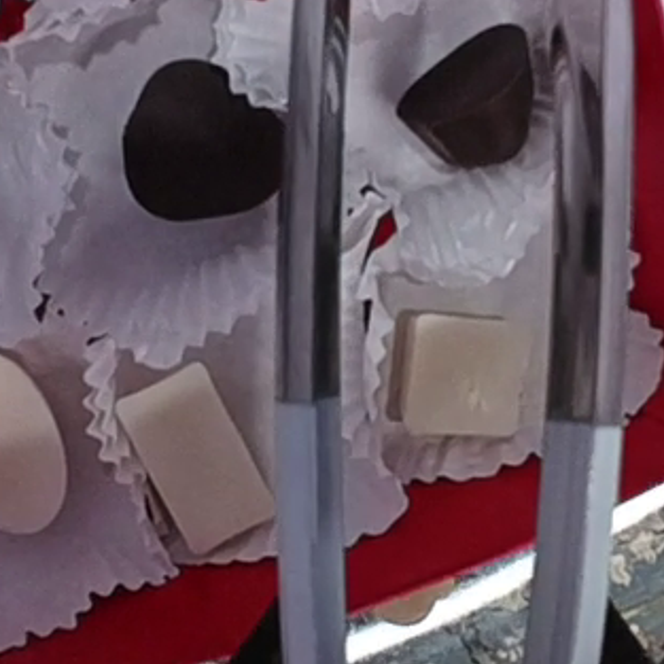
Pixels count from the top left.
If you cut the photo in half but wanted to keep the part of the tray at pixel [138, 635], which half would you keep, left or right?

Left.

Turning the camera which way, left or right, would succeed in moving the tray at pixel [138, 635] toward the centre of the frame?

Left.

